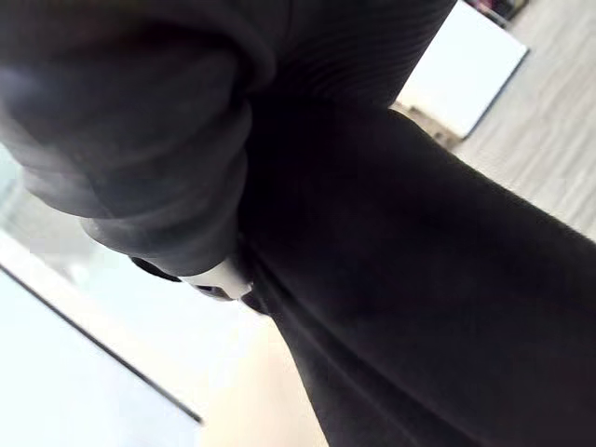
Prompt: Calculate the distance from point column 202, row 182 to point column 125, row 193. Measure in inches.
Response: 0.7in.

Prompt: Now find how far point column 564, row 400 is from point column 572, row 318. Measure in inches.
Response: 0.8in.

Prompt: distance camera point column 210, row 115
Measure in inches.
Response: 2.7in.

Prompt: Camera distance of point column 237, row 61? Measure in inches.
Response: 2.4in.

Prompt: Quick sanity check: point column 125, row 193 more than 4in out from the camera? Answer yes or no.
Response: No.

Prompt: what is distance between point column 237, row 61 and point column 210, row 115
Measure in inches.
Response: 0.5in.

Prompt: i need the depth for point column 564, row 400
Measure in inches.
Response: 2.6in.

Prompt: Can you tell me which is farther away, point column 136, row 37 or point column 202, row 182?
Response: Point column 202, row 182.

